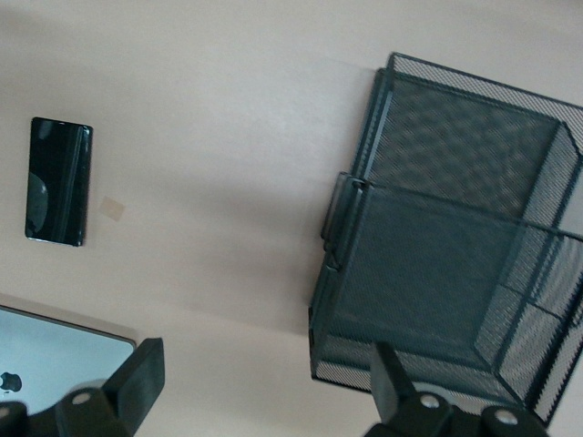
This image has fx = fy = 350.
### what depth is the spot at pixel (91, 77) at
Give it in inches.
I'd estimate 17in.

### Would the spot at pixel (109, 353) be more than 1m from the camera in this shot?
no

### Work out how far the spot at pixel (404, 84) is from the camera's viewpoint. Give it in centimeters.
Around 44cm.

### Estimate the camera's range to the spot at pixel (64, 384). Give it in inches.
The camera is 20in from the spot at pixel (64, 384).

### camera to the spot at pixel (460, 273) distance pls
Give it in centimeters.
It's about 48cm away.

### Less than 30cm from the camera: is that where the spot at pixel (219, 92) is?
no

